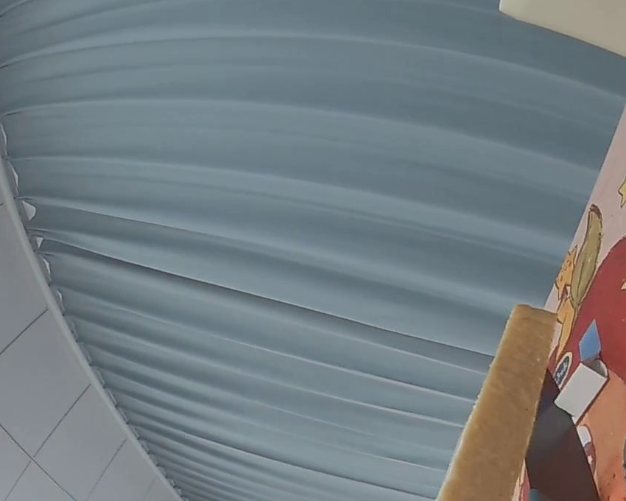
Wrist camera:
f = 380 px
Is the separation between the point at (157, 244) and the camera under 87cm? No
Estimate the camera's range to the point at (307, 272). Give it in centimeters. 126.6cm
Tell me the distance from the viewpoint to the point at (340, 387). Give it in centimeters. 147.1cm
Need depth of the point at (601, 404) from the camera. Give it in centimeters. 22.3cm
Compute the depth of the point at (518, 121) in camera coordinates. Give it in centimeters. 80.1cm
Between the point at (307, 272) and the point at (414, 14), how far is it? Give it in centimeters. 78.9cm
